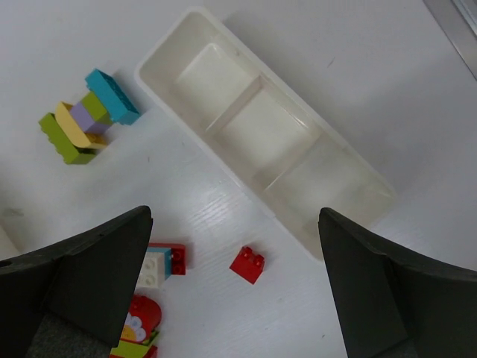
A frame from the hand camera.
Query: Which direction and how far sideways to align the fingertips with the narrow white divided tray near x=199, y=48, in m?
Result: 0.048 meters to the left
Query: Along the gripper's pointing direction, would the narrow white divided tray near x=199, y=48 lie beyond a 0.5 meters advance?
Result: Nope
